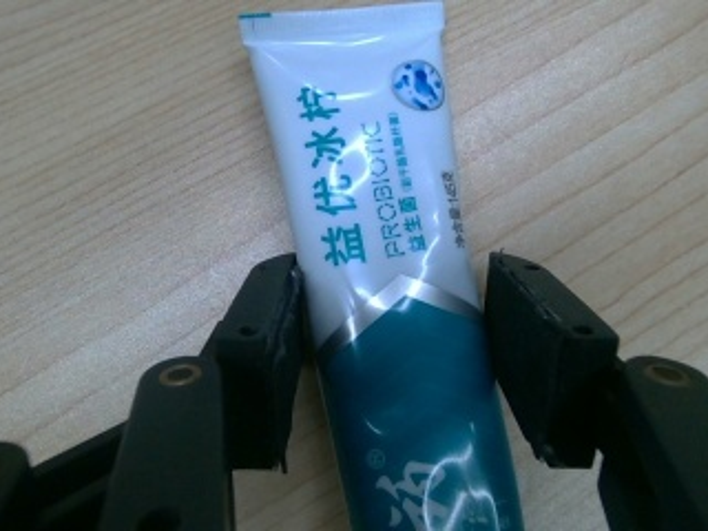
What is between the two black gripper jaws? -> A white and teal tube
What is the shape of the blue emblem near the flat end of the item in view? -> Round
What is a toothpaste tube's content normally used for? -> Cleaning teeth
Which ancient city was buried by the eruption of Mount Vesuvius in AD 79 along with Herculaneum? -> Pompeii
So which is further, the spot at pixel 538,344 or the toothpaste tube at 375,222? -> the toothpaste tube at 375,222
